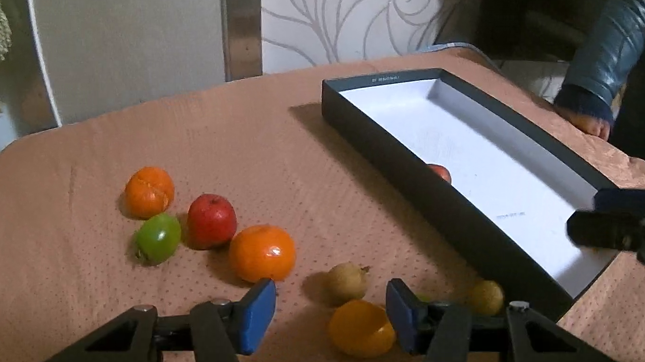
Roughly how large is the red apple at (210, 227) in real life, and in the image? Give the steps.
Actual span ≈ 3.6 cm
Edge pixels: (210, 193), (210, 249)
Span in pixels = 249 - 193 = 56 px
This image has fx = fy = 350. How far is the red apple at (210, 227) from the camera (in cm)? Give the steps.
Distance from the camera = focal length × actual span / span in pixels = 350 × 3.6 / 56 = 22.5 cm
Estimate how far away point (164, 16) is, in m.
0.399
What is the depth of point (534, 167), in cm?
32.6
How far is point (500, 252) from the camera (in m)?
0.199
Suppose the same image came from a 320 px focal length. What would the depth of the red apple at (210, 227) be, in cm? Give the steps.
Distance from the camera = focal length × actual span / span in pixels = 320 × 3.6 / 56 = 20.6 cm
